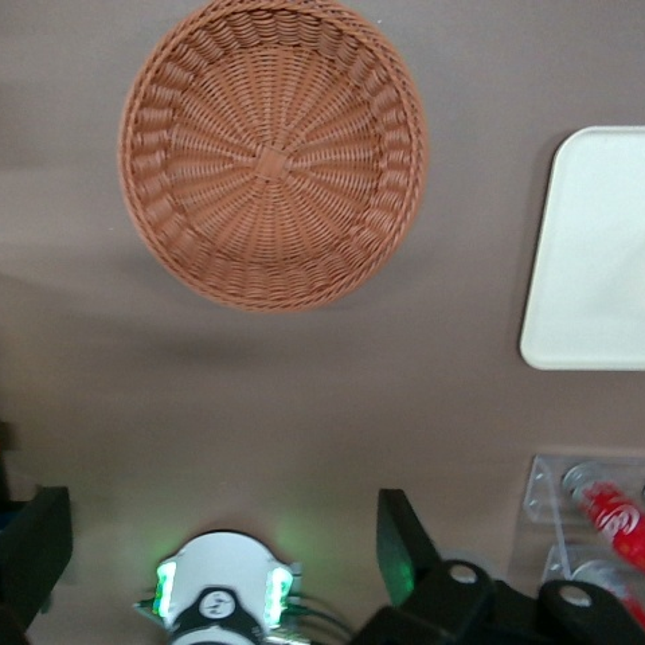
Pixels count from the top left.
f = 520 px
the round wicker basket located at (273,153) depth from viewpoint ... 0.528 m
